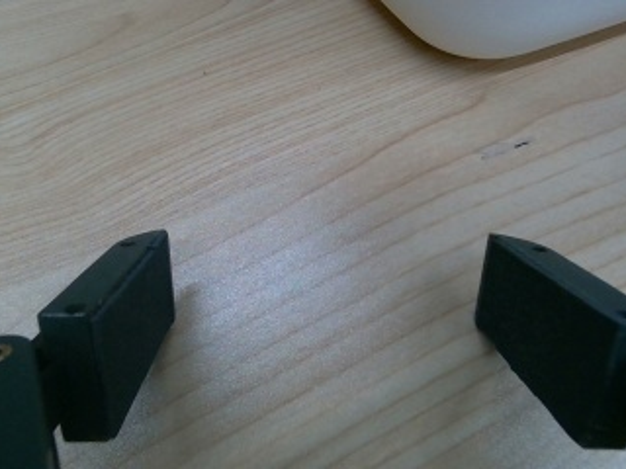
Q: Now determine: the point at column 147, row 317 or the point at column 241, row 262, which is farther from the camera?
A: The point at column 241, row 262
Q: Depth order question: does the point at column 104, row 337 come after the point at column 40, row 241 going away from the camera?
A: No
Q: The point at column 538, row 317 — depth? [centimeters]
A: About 7.5 cm
